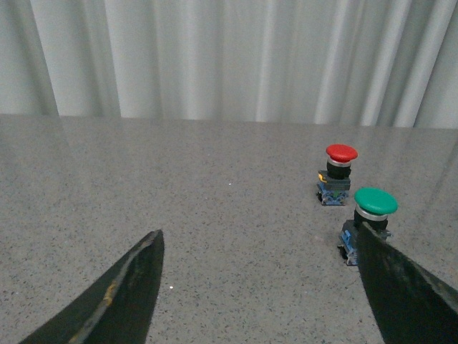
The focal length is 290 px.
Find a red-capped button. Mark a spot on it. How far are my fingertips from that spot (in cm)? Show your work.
Where the fingertips would meet: pixel (253, 236), depth ≈ 10.2 cm
Red-capped button: pixel (340, 153), depth ≈ 35.2 cm
Ahead = object depth - fingertip depth = 35.2 - 10.2 = 25.0 cm
Right of the fingertips ≈ 13.0 cm
Down from the fingertips ≈ -4.9 cm
Total distance = sqrt(ahead^2 + right^2 + down^2) = sqrt(25.0^2 + 13.0^2 + (-4.9)^2) = 28.6 cm
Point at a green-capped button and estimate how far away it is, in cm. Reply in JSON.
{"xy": [376, 201], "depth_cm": 26.3}
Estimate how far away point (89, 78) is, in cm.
65.4
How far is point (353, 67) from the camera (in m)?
0.629
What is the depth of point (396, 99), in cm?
66.2
